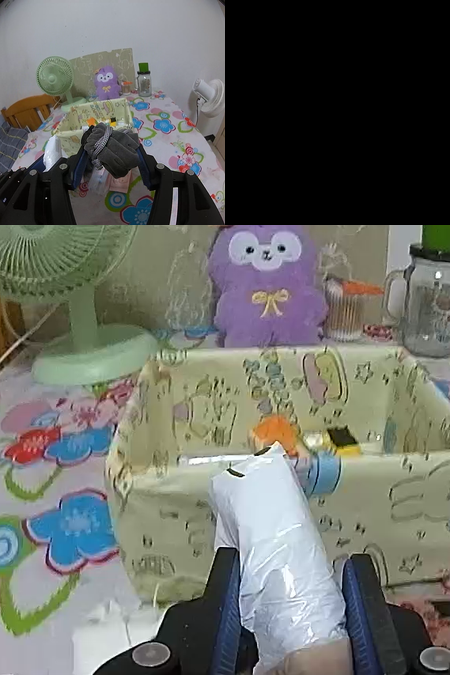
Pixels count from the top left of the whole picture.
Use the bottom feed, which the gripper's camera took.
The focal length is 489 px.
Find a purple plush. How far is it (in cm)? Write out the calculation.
Position in the image: (267, 274)
Endpoints: (211, 278), (317, 270)
Span in the image = sqrt((317 - 211)**2 + (278 - 270)**2) = 106 px
Real span ~ 13.5 cm
Distance = focal length * real span / span in the image = 489 * 13.5 / 106 = 62.3 cm
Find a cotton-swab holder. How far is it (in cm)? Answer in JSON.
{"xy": [348, 309], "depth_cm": 62.9}
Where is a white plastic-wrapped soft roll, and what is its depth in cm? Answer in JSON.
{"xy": [277, 559], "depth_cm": 11.2}
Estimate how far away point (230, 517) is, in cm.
12.5
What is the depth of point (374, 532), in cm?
25.2
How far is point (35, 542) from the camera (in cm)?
31.2
